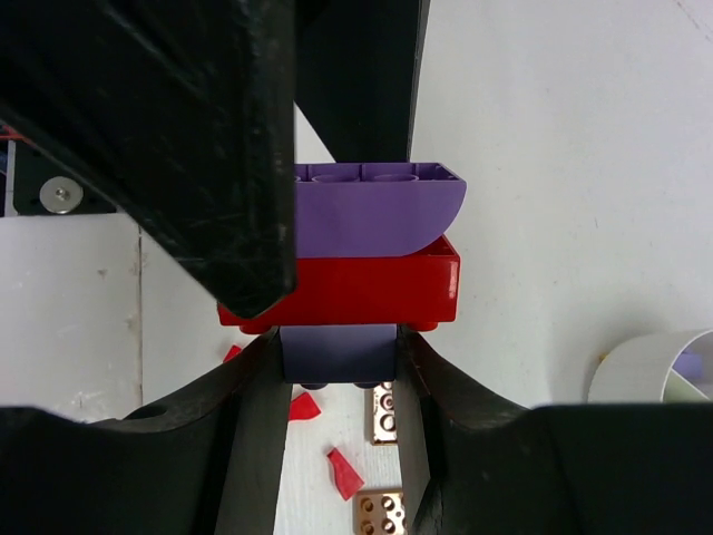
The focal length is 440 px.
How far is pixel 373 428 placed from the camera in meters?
0.345

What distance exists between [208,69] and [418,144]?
382mm

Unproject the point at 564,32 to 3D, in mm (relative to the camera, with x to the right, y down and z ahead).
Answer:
(229, -265, 485)

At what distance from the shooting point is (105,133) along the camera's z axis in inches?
2.38

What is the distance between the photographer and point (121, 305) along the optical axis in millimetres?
333

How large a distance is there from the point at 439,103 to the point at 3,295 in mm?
401

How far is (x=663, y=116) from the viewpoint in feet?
1.599

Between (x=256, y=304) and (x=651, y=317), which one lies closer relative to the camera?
(x=256, y=304)

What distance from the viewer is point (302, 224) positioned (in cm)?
11.0

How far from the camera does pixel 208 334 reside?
0.343 meters

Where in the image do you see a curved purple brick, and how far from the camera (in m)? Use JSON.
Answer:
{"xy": [373, 213], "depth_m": 0.109}

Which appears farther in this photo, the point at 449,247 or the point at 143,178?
the point at 449,247

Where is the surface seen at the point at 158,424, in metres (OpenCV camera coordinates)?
(-0.029, 0.023, 0.064)

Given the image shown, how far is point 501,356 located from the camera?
38.7 cm

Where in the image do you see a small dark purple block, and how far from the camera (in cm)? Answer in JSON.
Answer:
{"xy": [337, 347], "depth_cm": 12.4}

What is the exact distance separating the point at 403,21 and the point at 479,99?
0.354 metres

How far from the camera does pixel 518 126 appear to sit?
0.444 meters

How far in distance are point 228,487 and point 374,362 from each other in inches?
2.39

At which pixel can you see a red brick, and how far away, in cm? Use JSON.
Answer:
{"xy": [357, 290], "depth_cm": 11.7}

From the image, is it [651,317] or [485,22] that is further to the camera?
[485,22]
